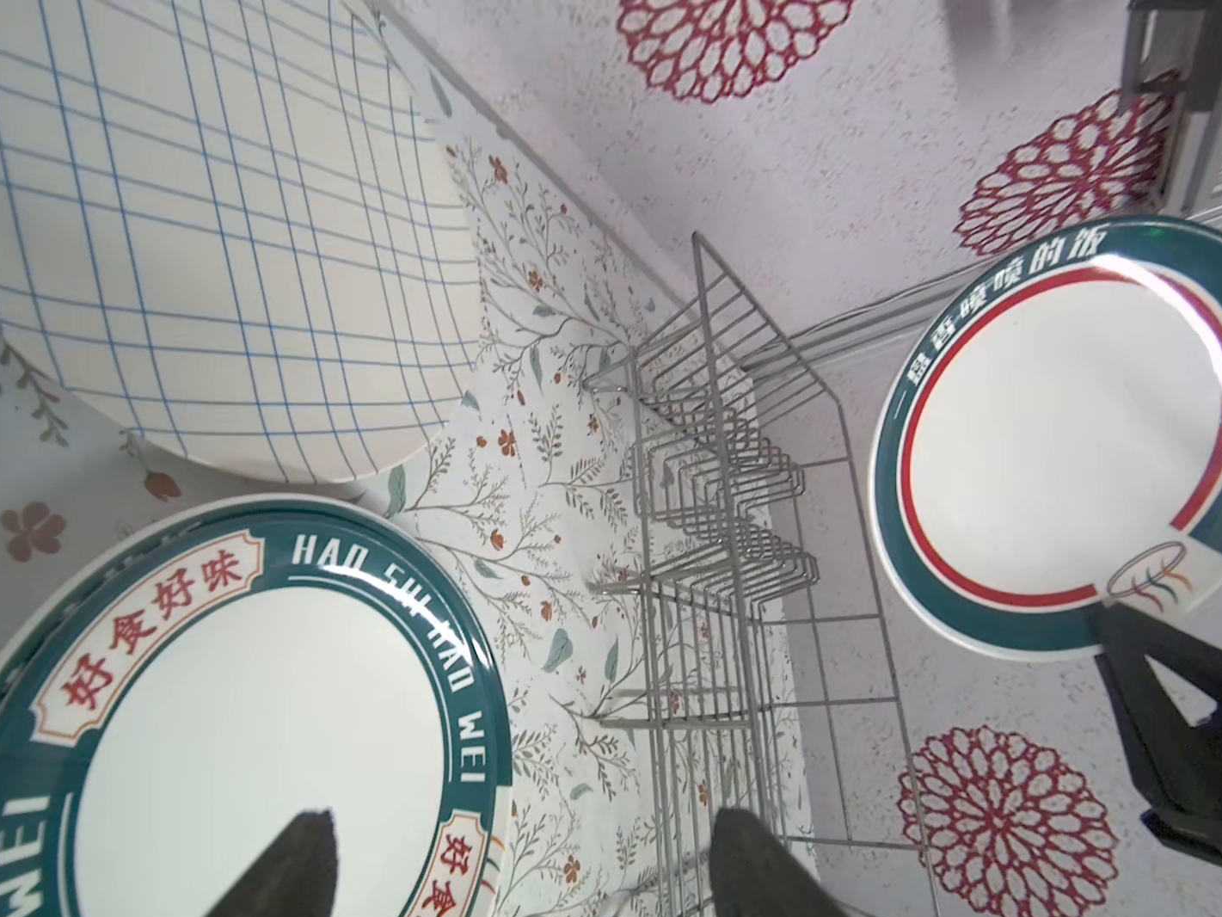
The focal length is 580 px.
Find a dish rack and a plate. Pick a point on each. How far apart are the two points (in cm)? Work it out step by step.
Dish rack: at (764, 704), depth ≈ 54.9 cm
Plate: at (1097, 421), depth ≈ 24.8 cm
Gap across the image ≈ 21.0 cm
Depth gap = 54.9 − 24.8 = 30.1 cm
Distance = √(gap across the image² + depth gap²) = √(21.0² + 30.1²) = 36.7 cm
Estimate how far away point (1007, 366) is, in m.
0.24
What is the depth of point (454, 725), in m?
0.26
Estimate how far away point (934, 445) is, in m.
0.25
